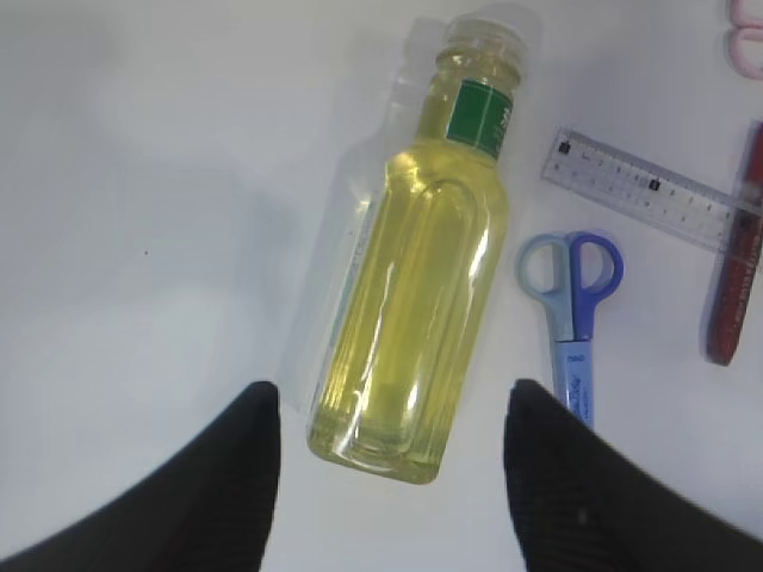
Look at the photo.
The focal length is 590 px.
Fingertips to the bottle seen at (407, 327), what's the distance? Answer in inches. Number only.
4.9

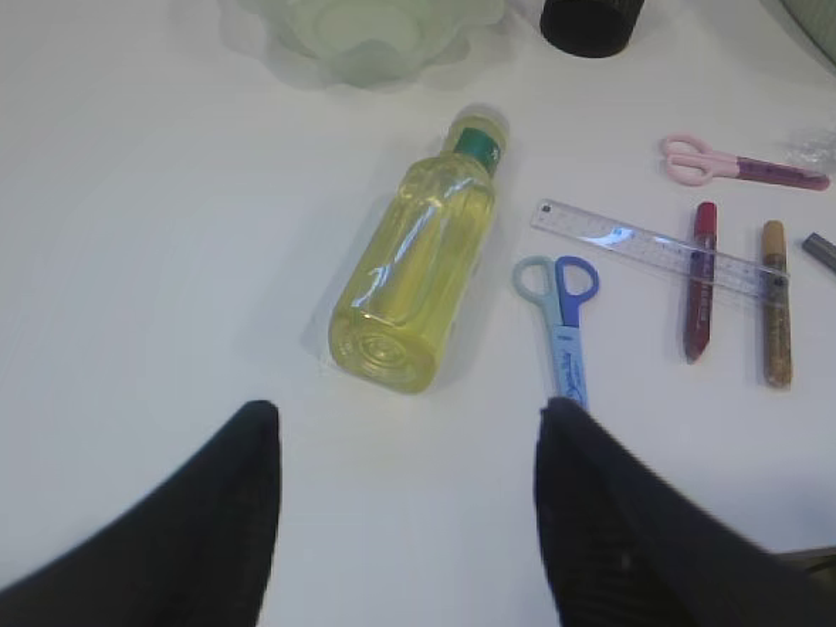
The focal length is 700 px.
Fingertips to the blue scissors seen at (559, 307), what's the distance? Answer in inches. Number only.
12.6

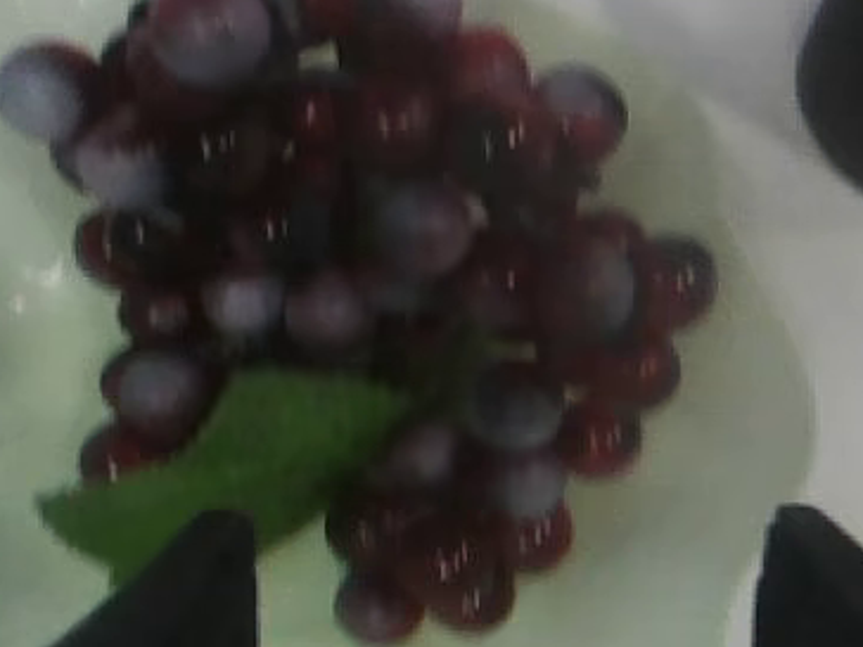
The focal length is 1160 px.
Fingertips to the grape seen at (46, 84), what's the distance? Answer in inches. Number only.
5.0

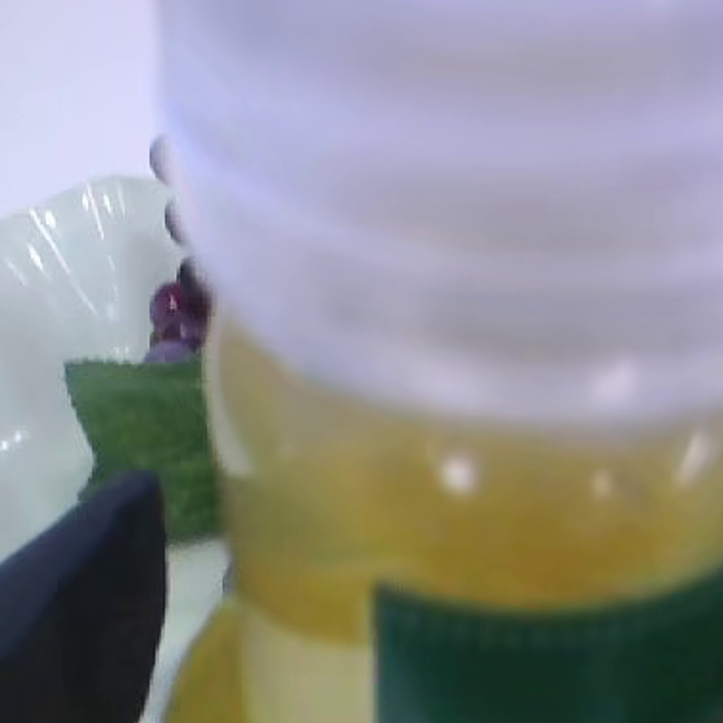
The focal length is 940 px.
Fingertips to the grape seen at (167, 349), what's the distance? Answer in inches. Number only.
6.4

